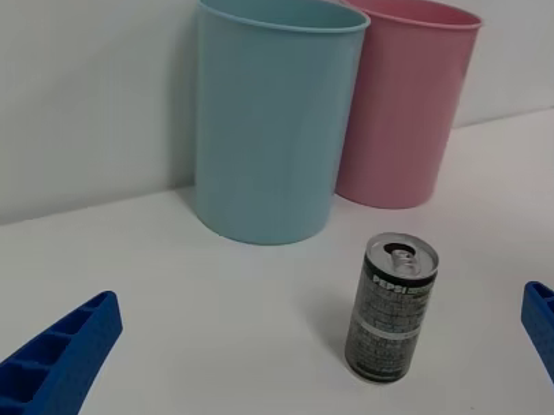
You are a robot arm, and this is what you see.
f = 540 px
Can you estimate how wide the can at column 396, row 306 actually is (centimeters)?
5 cm.

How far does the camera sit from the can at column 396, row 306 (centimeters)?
37 cm.

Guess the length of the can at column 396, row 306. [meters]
0.11 m.

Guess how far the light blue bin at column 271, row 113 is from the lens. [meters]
0.48 m.

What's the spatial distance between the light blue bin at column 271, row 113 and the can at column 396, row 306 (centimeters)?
21 cm.

